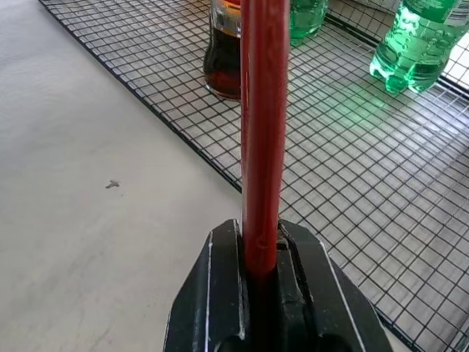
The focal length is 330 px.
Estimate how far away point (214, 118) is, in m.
0.250
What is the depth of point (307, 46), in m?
0.325
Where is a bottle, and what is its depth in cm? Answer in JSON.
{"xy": [411, 58], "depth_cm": 26.5}
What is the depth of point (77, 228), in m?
0.188
